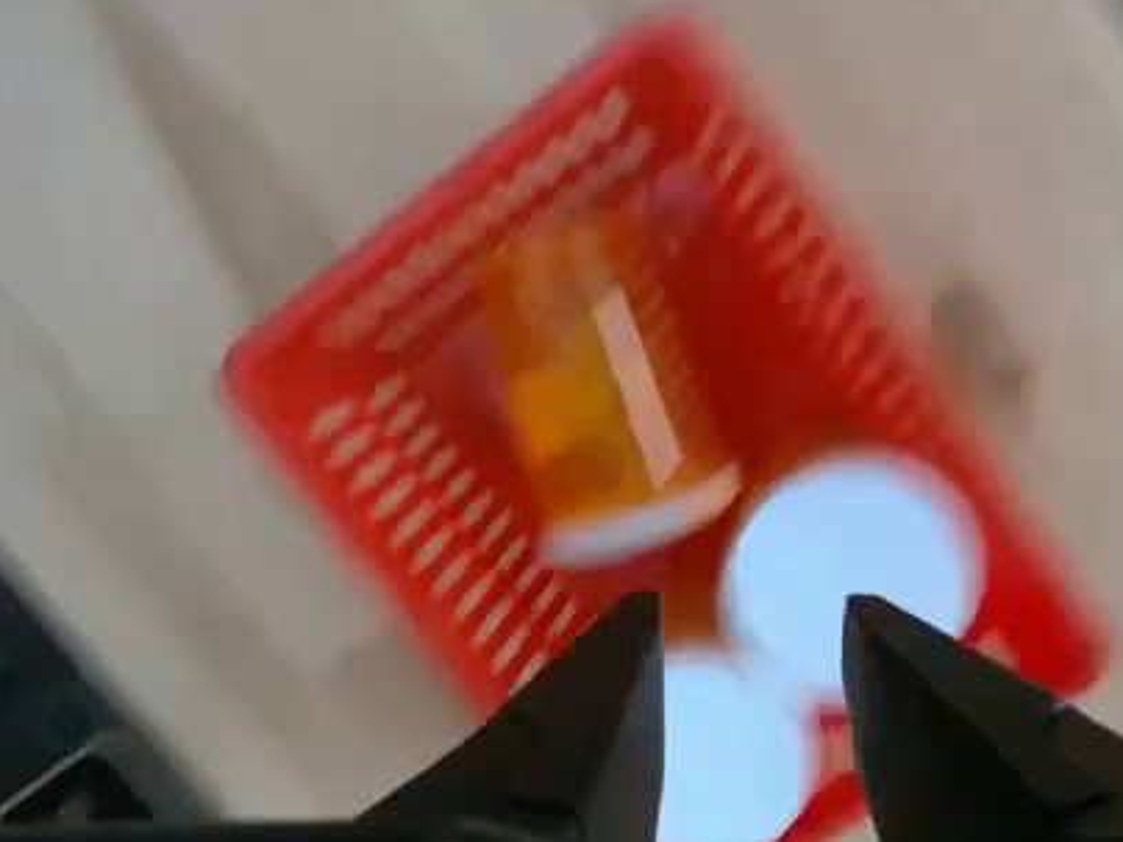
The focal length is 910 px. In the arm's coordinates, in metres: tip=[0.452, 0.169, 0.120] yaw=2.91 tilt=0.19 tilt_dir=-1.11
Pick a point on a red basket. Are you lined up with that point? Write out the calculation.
Red basket: pixel (665, 412)
Going straight down, the gripper lands at: (770, 510)
Offset right in the picture ≈ -0.022 m
Offset up in the picture ≈ 0.014 m
Picture right, in the arm's axes = (cos(yaw), sin(yaw)) = (cos(2.91), sin(2.91)) = (-0.973, 0.230)
Picture up, in the arm's axes = (-sin(yaw), cos(yaw)) = (-0.230, -0.973)
Move = offset right × picture right + offset up × picture up = -0.022 × (-0.973, 0.230) + 0.014 × (-0.230, -0.973) = (0.018, -0.019) m
Goal = tip + move = (0.452, 0.169) + (0.018, -0.019) = (0.470, 0.150) m
Distance to move = √(0.018² + (-0.019)²) = 0.026 m
Lined up (within 0.02 m)? 0.026 ≥ 0.02, so no
